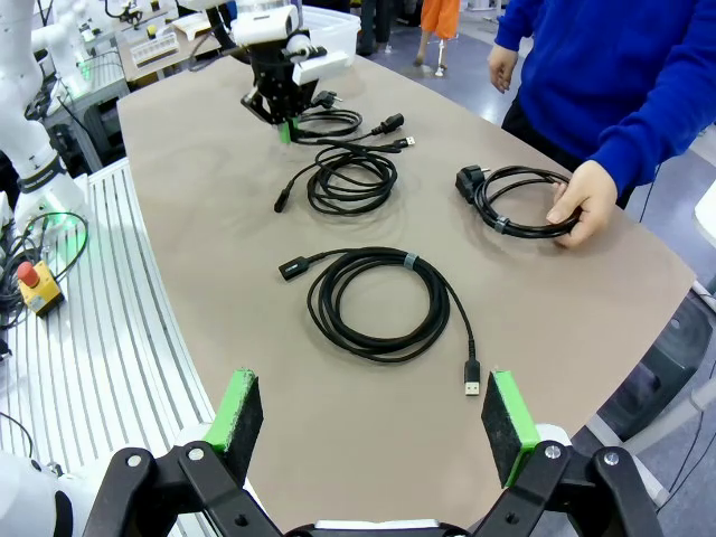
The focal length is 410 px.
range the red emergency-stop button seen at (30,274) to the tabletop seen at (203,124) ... 17.7 inches
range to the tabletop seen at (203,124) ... 28.8 inches
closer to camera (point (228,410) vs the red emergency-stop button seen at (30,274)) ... point (228,410)
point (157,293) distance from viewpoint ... 25.6 inches
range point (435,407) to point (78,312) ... 25.8 inches
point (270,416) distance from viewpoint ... 14.0 inches
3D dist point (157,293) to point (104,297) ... 4.7 inches
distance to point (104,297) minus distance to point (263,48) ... 7.9 inches
